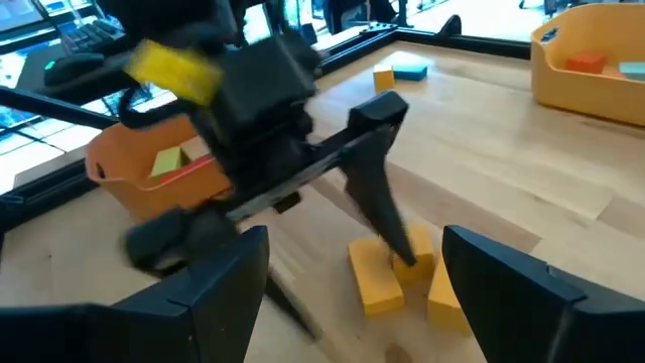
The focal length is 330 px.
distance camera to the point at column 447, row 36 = 605 millimetres.
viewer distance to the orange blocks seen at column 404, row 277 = 249 millimetres.
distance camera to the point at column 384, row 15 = 3073 millimetres.
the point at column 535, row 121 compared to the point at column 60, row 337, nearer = The point at column 60, row 337.
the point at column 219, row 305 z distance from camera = 70 millimetres.
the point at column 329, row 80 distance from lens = 599 millimetres.
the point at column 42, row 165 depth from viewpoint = 535 millimetres.
